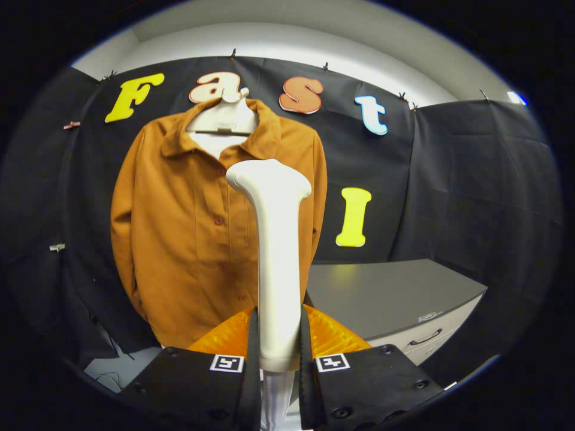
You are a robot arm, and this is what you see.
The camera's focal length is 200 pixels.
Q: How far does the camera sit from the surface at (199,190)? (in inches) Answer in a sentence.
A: The distance from the camera to the surface at (199,190) is 13 in.
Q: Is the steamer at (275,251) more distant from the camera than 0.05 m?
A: Yes.
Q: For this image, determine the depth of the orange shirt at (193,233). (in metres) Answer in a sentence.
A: The orange shirt at (193,233) sits 0.33 m from the camera.
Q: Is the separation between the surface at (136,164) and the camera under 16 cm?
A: No.
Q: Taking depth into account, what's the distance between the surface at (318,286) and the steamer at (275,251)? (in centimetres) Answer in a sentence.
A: The segment joining the surface at (318,286) and the steamer at (275,251) has a length of 33 cm.
